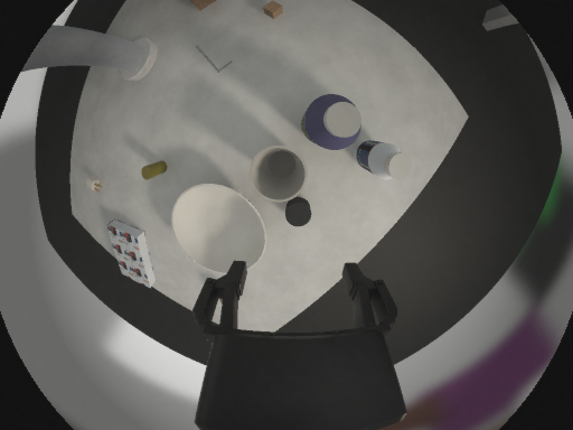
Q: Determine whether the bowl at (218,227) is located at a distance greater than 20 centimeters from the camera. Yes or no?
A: Yes
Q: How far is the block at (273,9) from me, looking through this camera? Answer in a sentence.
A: The depth of the block at (273,9) is 15.5 centimeters.
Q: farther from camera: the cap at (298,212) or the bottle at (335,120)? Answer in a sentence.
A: As for the cap at (298,212) and the bottle at (335,120), the farther away is the cap.
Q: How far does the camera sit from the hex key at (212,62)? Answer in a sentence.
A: The distance from the camera to the hex key at (212,62) is 20.8 centimeters.
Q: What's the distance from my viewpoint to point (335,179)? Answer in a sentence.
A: The estimated depth of point (335,179) from the camera is 28.8 centimeters.
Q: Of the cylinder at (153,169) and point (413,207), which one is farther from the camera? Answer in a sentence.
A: Comparing the cylinder at (153,169) and point (413,207), the more distant object is point (413,207).
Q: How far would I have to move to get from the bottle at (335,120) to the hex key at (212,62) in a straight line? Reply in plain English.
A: Straight-line distance, the bottle at (335,120) to the hex key at (212,62): 23.7 centimeters.
